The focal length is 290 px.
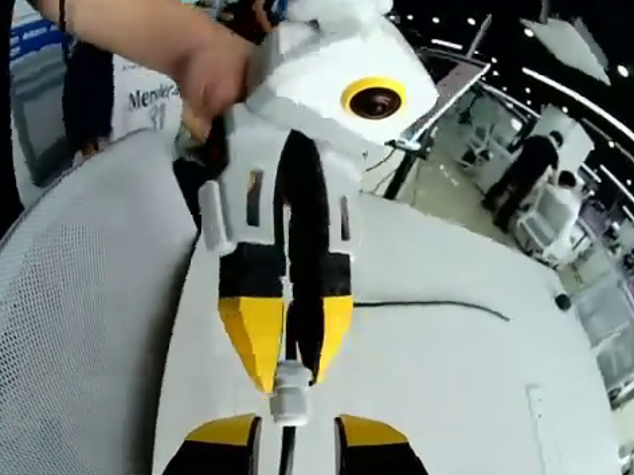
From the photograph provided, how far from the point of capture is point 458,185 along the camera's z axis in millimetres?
3363

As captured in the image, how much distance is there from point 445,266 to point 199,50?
53.0cm

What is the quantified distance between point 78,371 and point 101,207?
6.11 inches

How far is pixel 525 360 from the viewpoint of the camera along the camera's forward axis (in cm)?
40.9

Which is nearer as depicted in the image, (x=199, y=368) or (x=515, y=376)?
(x=199, y=368)

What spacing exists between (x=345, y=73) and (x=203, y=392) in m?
0.275

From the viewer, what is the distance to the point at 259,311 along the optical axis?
0.364 ft

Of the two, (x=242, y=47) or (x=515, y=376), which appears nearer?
(x=242, y=47)

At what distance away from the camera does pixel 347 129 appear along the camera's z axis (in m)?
0.127

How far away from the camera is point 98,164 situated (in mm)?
210

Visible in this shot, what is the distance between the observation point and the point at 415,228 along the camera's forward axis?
58.4 cm

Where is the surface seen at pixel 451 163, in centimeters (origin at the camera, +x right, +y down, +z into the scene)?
(211.8, -122.0, 402.3)

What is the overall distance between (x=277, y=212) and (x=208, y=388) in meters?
0.205

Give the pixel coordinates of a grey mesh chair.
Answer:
(62, 349)

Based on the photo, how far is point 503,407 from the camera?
31.4cm

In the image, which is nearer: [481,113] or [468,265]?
[468,265]

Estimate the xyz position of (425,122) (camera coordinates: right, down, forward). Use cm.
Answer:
(21.1, -22.7, 49.4)

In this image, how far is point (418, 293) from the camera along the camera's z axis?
43.5cm
